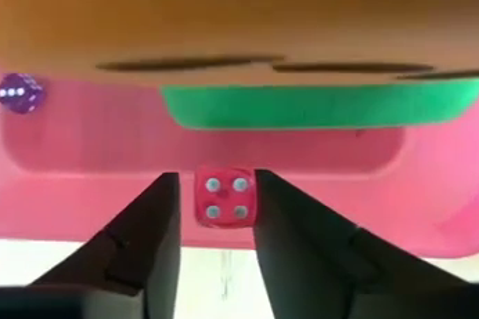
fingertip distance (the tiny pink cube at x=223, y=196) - 0.009 m
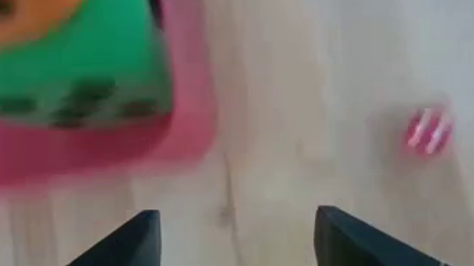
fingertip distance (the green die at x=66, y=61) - 0.074 m
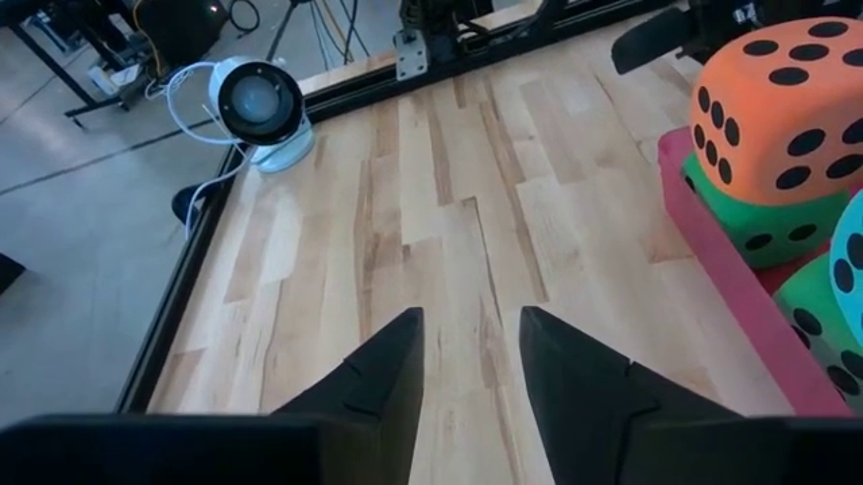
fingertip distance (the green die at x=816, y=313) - 0.215 m
